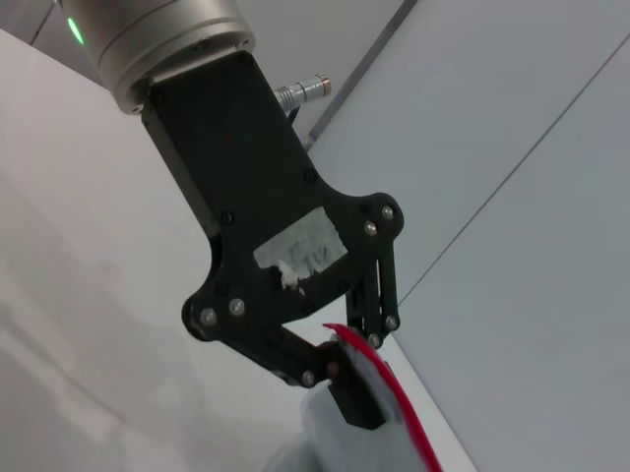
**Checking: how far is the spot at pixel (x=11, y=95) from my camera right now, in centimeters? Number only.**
51.6

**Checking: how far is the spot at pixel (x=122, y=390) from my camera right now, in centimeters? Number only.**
33.3

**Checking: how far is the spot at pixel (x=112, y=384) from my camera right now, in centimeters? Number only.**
33.2

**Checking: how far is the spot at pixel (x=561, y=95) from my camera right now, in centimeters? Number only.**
63.7

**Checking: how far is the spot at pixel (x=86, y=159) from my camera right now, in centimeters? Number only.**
51.2

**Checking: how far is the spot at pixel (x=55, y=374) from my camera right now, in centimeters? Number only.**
31.2

